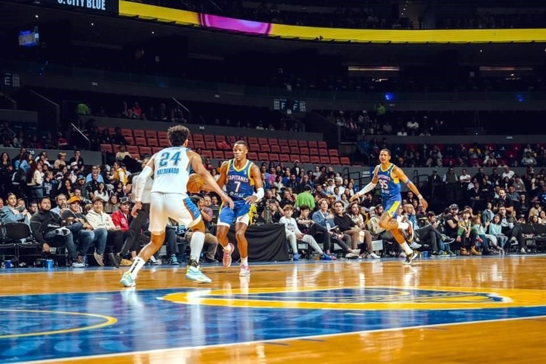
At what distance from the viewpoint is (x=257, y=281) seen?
35.2 feet

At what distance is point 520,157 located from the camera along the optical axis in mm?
38344

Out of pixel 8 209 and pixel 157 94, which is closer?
pixel 8 209

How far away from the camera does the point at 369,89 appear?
42000 mm

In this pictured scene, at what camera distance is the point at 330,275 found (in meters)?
12.0

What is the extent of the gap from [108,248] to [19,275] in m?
3.97

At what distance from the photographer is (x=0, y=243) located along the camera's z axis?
1572 centimetres

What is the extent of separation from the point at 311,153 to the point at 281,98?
4632mm

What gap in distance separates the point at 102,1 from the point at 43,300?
2474cm

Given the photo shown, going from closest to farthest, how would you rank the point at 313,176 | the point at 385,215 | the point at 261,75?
1. the point at 385,215
2. the point at 313,176
3. the point at 261,75

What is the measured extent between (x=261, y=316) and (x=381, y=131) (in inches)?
1349

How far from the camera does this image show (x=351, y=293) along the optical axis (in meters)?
8.43

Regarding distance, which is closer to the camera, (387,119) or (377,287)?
(377,287)

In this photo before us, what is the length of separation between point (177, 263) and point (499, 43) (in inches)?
1153

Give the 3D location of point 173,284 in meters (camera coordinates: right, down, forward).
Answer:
(-1.28, 1.32, 10.33)

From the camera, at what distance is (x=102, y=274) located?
42.2 ft

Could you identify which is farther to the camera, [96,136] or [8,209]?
[96,136]

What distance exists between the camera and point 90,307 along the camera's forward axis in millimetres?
7156

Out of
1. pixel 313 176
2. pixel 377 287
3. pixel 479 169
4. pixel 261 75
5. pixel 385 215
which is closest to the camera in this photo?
pixel 377 287

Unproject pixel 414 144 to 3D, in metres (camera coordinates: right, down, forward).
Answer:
(7.03, -1.88, 39.75)

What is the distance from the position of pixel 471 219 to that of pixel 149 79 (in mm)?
16972

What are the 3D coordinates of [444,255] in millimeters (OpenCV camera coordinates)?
(4775, 2035, 22266)

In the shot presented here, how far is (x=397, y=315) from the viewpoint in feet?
20.2
